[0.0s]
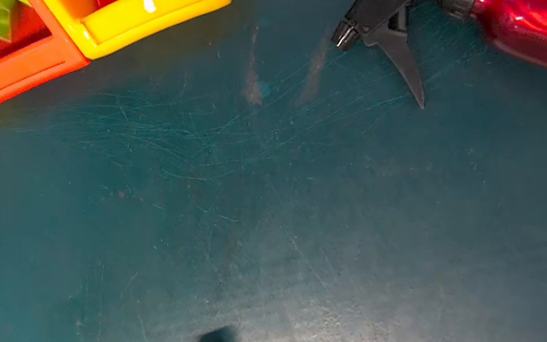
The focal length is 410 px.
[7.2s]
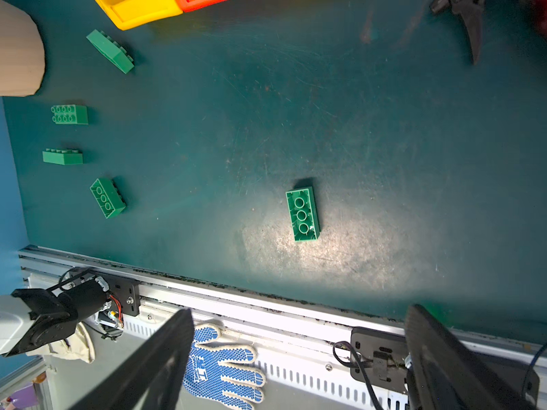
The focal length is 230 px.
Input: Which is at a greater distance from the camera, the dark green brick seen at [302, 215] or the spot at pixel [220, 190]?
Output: spot at pixel [220, 190]
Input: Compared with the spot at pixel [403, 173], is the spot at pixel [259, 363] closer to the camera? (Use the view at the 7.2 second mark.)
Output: No.
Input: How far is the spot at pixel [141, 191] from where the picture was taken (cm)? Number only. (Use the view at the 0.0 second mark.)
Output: 32.1
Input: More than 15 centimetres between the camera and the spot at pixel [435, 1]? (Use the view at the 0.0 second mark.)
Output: Yes.
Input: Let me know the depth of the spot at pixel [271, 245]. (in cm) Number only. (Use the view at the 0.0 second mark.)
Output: 29.7
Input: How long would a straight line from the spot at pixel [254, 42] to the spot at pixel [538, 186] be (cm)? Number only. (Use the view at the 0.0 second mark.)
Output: 20.2
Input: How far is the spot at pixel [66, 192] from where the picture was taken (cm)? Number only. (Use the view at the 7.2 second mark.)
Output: 52.1
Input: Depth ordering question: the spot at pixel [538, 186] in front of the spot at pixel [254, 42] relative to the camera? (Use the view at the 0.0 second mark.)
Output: Yes.
